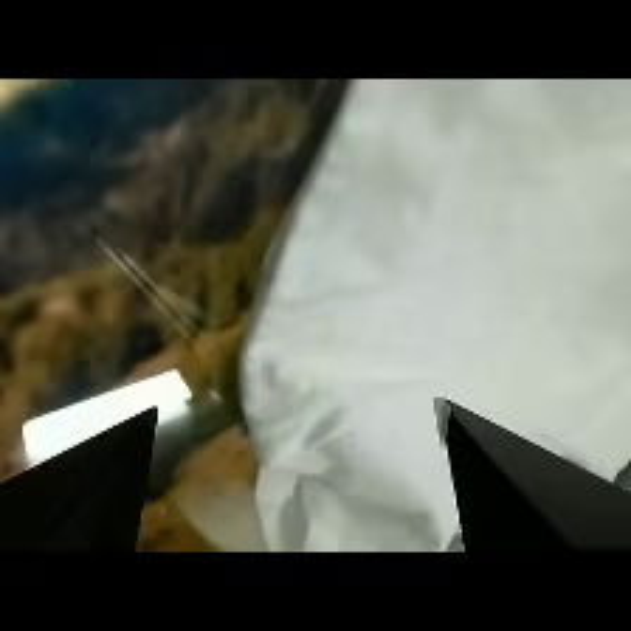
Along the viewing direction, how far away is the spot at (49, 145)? In camera coordinates, the spot at (49, 145) has a depth of 179 millimetres.
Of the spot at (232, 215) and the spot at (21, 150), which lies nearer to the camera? Of the spot at (232, 215) and the spot at (21, 150), the one in front from the camera's view is the spot at (21, 150).
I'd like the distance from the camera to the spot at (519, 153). The camera sees the spot at (519, 153) at a depth of 307 millimetres.
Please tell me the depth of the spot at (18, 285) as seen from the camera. Looking through the camera, the spot at (18, 285) is about 195 millimetres away.
